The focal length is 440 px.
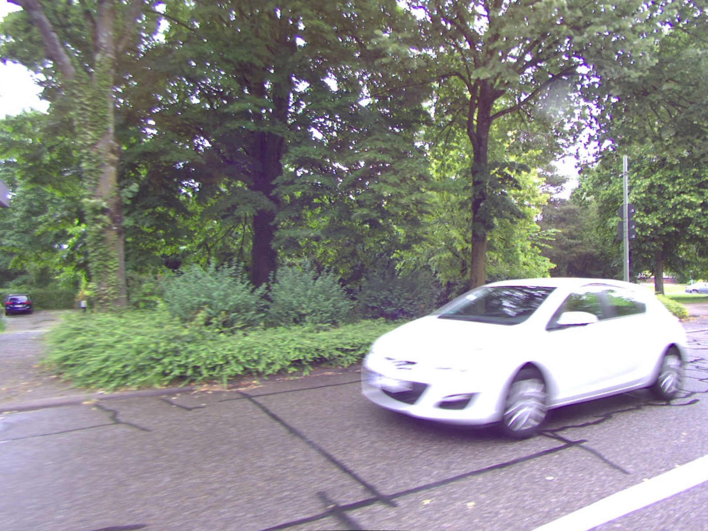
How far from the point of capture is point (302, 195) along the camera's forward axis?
477 inches

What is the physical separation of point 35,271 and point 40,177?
182 ft

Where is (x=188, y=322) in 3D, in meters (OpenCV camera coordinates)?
(-2.61, 0.86, 6.93)

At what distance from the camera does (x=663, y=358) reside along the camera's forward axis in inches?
210

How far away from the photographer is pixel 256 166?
11191 mm

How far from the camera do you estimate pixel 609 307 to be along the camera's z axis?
15.6 feet

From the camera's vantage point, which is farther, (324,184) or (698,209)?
(698,209)

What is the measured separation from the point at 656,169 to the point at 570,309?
86.3 feet

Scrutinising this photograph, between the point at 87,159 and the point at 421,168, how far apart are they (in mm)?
5682

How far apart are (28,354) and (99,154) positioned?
12.7 ft

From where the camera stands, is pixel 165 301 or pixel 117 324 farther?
pixel 165 301

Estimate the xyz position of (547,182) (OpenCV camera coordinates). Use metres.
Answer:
(16.92, -6.92, 37.75)

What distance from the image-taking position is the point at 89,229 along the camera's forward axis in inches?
274

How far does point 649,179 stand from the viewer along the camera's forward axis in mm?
25558

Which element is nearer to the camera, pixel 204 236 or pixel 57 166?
pixel 57 166

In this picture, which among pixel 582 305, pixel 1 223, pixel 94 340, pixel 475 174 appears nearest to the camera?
pixel 582 305

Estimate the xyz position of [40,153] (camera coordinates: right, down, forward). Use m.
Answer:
(-9.33, -3.20, 13.18)

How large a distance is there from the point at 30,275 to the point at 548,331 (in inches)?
2858

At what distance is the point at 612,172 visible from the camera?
27.8 metres

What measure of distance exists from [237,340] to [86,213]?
3080mm

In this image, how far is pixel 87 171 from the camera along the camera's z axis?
22.8ft

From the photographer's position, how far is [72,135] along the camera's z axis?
696cm

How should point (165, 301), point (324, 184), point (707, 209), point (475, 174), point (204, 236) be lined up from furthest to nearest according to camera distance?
point (707, 209) → point (204, 236) → point (475, 174) → point (324, 184) → point (165, 301)
